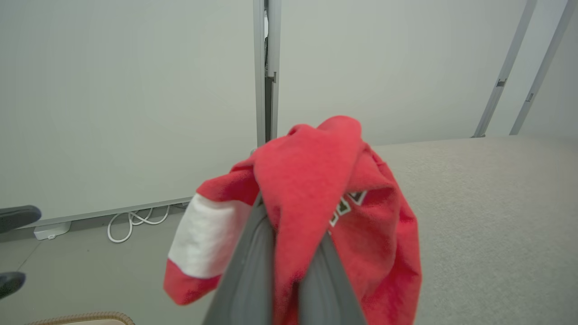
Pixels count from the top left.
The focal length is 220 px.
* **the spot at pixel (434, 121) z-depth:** 1.01 m
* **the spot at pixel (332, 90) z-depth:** 0.78 m
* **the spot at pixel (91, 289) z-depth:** 0.56 m
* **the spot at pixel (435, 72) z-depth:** 0.88 m
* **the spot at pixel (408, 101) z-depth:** 0.91 m
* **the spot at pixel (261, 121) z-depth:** 0.75 m
